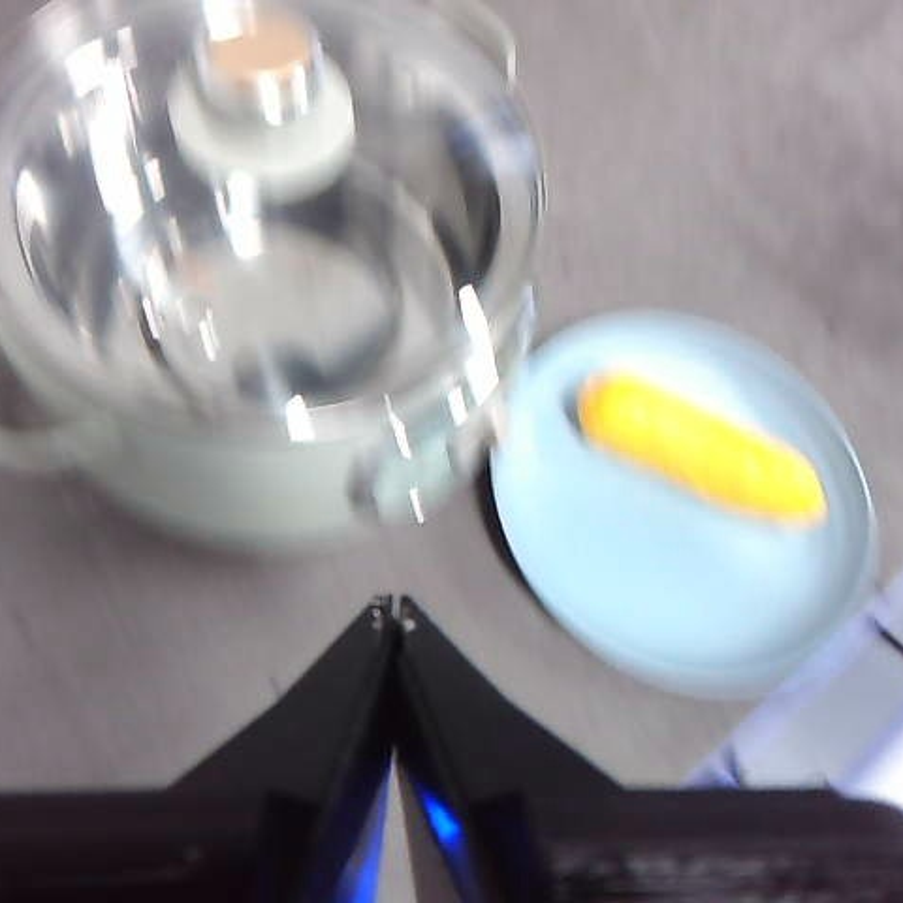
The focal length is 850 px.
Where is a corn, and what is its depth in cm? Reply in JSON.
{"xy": [730, 465], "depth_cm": 43.1}
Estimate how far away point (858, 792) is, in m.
0.412
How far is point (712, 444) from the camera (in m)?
0.432
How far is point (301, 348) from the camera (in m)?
0.435
